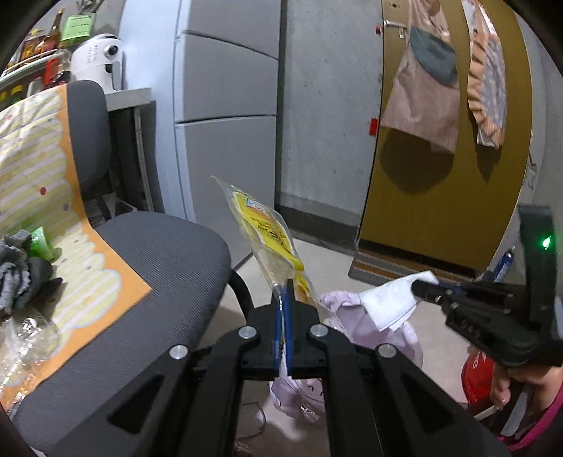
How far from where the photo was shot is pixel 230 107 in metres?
0.58

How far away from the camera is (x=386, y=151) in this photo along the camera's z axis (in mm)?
724

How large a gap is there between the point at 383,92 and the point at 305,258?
2.613 ft

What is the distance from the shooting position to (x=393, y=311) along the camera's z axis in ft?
0.65

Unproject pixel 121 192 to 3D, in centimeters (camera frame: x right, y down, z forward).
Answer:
(-68.6, -19.3, 73.9)

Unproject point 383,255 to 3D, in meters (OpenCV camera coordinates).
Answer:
(0.516, 0.093, 1.001)

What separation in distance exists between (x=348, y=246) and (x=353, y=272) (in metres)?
0.20

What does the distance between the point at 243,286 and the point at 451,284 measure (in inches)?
9.83

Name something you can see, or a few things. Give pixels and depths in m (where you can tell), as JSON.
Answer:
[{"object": "grey woven-fabric office chair", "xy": [169, 266], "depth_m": 0.223}, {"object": "smooth grey cabinet", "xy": [225, 88], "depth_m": 0.532}, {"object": "striped yellow-and-orange paper sheet", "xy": [67, 225]}]

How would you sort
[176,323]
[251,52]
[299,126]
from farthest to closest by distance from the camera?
[299,126], [251,52], [176,323]

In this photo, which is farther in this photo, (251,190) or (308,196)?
(308,196)

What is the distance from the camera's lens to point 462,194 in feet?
2.13

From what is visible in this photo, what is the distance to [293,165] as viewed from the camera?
3.351 feet

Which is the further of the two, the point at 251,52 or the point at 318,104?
the point at 318,104

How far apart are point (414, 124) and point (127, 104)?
2.750 feet

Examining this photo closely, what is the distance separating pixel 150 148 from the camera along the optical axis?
578 millimetres

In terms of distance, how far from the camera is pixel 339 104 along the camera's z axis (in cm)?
77.7

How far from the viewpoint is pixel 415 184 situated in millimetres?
735
